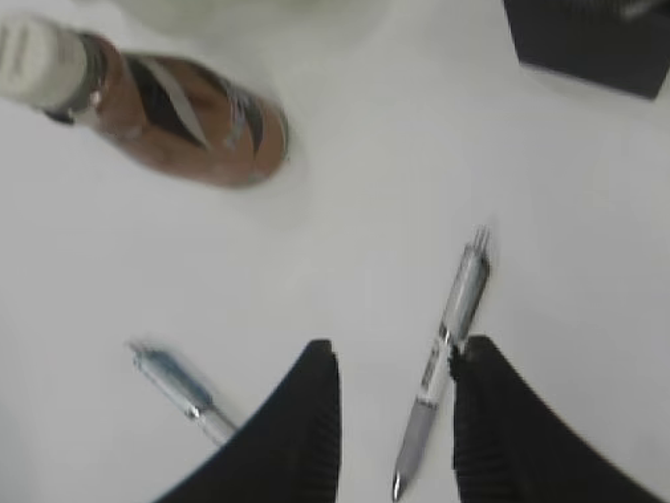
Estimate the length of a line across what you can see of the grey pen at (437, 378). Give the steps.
Actual size ≈ 14.5 cm
Endpoints: (396, 502), (487, 231)
Size in pixels = √((487 − 396)² + (502 − 231)²) = 286 px
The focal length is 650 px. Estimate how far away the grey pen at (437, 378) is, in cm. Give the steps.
Distance from the camera = focal length × actual size ÷ size in pixels = 650 × 14.5 ÷ 286 = 33.0 cm
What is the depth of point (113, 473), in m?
0.380
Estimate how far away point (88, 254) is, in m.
0.396
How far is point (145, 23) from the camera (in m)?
0.333
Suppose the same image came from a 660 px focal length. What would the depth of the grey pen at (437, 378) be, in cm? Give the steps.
Distance from the camera = focal length × actual size ÷ size in pixels = 660 × 14.5 ÷ 286 = 33.5 cm
